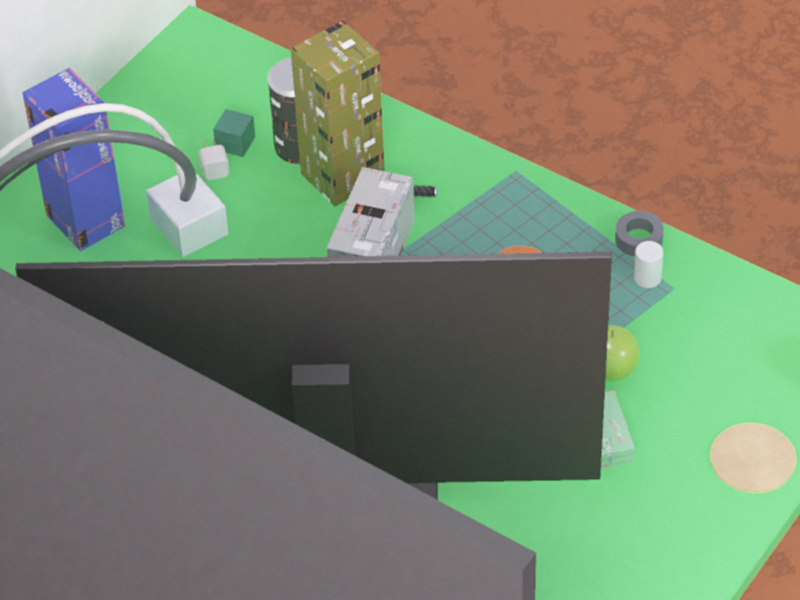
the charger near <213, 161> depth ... 3.02m
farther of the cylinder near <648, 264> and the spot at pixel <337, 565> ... The cylinder near <648, 264>
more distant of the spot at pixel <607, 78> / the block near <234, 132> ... The spot at pixel <607, 78>
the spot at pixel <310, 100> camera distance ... 2.92m
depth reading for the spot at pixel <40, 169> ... 2.95m
